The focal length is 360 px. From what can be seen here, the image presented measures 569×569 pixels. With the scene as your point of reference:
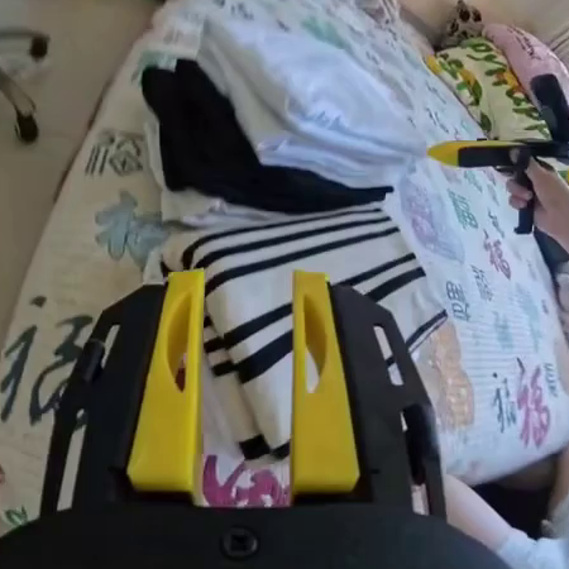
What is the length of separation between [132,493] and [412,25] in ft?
7.886

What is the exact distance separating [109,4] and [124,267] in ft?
4.761

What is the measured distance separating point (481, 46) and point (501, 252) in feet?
4.967

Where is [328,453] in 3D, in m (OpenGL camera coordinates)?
(0.009, -0.034, -0.068)

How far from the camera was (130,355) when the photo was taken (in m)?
0.083

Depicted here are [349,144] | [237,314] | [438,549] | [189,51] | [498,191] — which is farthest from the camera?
[498,191]

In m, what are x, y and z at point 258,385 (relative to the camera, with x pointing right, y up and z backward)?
(-0.016, -0.064, -0.222)

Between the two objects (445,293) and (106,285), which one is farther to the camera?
(445,293)

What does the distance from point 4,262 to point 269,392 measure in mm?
660

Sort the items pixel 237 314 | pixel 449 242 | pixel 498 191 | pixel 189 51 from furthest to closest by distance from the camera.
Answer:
pixel 498 191, pixel 449 242, pixel 189 51, pixel 237 314

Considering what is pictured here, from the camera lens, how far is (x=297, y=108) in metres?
0.274

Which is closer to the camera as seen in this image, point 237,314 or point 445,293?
point 237,314

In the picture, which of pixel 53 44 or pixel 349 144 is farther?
pixel 53 44

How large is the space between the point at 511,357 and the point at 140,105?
0.791 metres

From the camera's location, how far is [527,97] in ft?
4.479

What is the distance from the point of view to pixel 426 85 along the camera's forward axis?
1.156m

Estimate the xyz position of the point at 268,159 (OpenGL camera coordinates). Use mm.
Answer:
(-13, 107, -296)

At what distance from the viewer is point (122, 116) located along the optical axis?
372 mm

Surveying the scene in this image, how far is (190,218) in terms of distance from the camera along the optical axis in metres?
0.297

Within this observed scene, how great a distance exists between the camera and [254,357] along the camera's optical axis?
0.752ft

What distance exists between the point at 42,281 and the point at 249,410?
0.708 feet

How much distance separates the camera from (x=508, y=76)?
141.8 centimetres

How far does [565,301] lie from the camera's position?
1.028 metres
